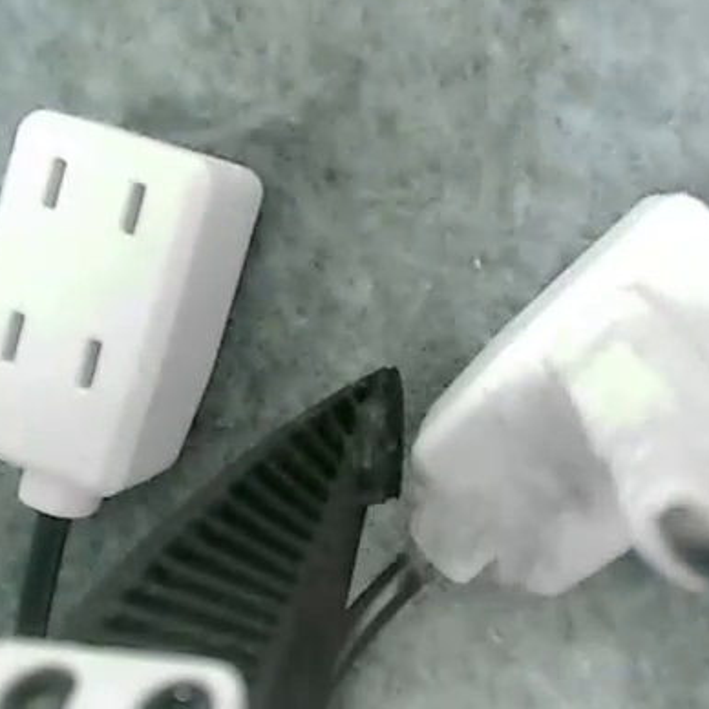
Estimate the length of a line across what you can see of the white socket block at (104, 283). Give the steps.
Real size ≈ 5.7 cm
Endpoints: (38, 510), (148, 137)
Size in pixels = √((148 − 38)² + (510 − 137)²) = 389 px
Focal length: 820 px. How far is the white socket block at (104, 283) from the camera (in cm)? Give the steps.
Distance from the camera = focal length × real size ÷ size in pixels = 820 × 5.7 ÷ 389 = 12.0 cm
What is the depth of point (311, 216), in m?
0.122
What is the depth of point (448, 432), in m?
0.112
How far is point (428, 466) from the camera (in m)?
0.114
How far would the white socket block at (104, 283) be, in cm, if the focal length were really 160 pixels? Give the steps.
Distance from the camera = focal length × real size ÷ size in pixels = 160 × 5.7 ÷ 389 = 2.3 cm
